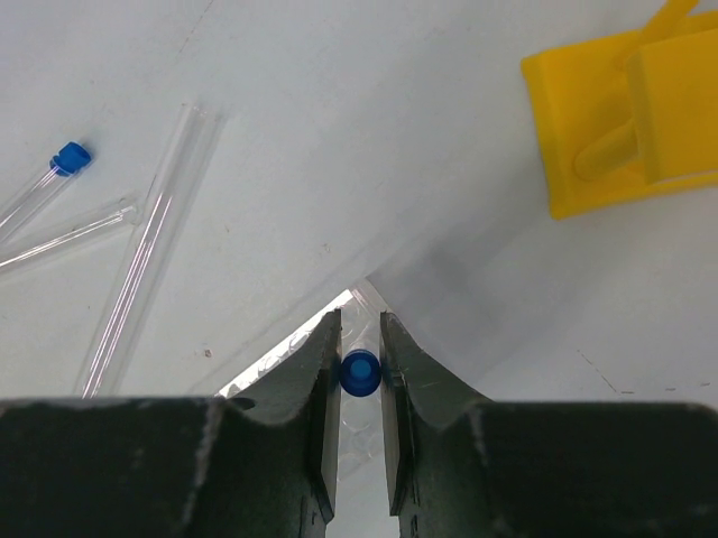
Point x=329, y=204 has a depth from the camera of 22 cm.
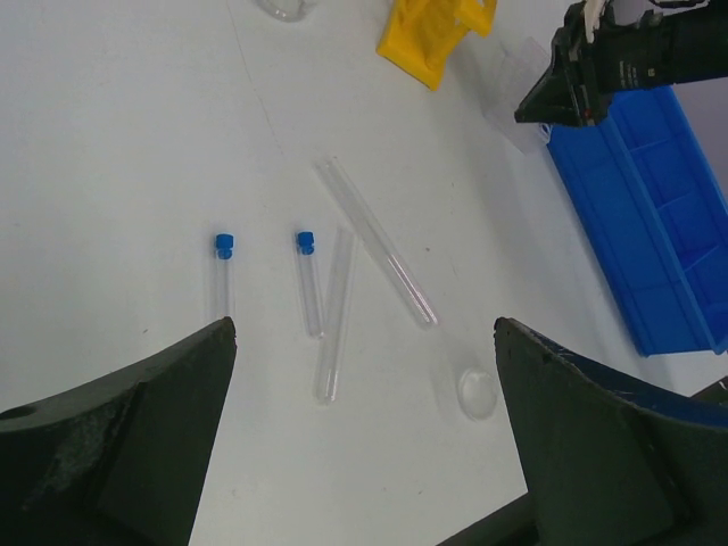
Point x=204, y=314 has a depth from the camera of 32 cm.
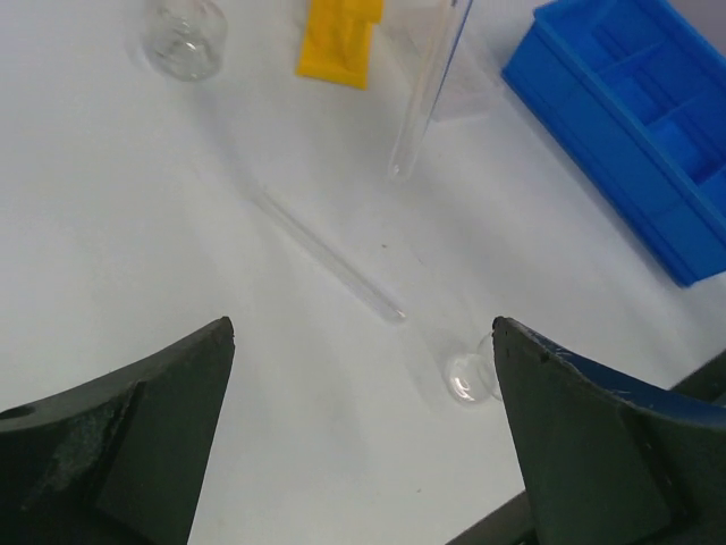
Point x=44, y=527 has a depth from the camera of 7 cm.
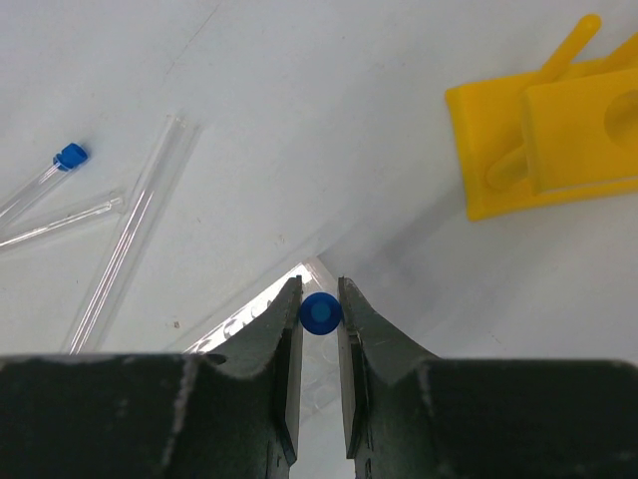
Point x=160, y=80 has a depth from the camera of 25 cm.
